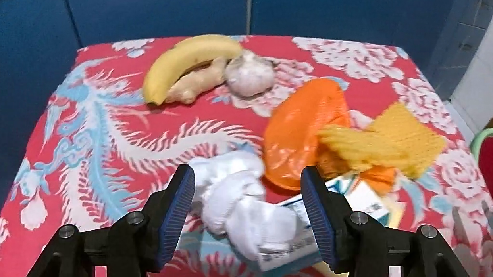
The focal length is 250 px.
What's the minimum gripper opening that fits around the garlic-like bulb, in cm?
5.3 centimetres.
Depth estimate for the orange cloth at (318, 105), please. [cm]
21.6 centimetres.
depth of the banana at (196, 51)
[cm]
29.0 centimetres.
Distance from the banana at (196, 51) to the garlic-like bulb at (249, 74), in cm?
8.1 centimetres.
